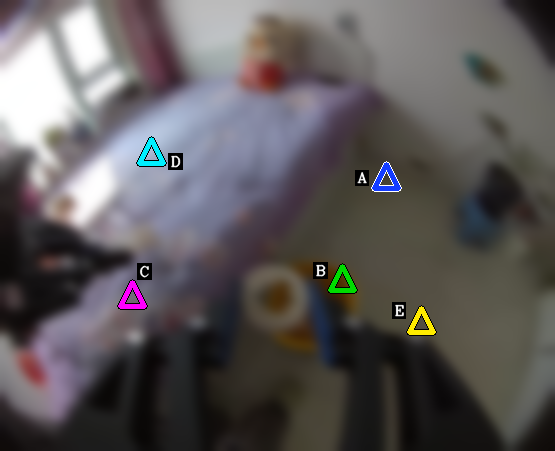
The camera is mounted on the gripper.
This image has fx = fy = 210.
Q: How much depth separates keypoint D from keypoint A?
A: The gap is 25.9 centimeters.
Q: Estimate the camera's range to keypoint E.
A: The depth is 70.7 centimeters.
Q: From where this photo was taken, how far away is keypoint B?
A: Maybe 53.5 centimeters.
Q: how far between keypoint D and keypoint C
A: Somewhere around 79.9 centimeters.
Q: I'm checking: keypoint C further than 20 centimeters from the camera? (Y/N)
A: Y.
